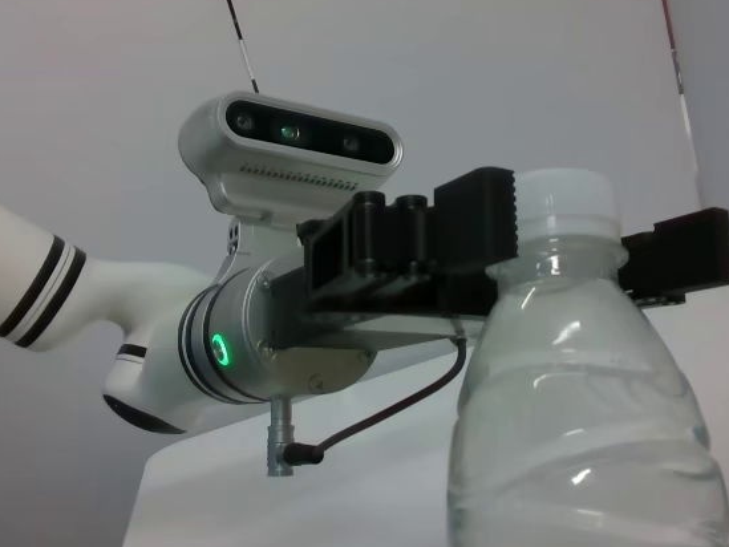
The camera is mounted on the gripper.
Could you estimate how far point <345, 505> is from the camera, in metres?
0.553
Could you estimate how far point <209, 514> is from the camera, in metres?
0.601
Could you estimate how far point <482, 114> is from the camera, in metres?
0.768
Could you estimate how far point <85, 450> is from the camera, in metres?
0.789
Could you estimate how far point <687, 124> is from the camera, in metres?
0.793
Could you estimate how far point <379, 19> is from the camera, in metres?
0.738
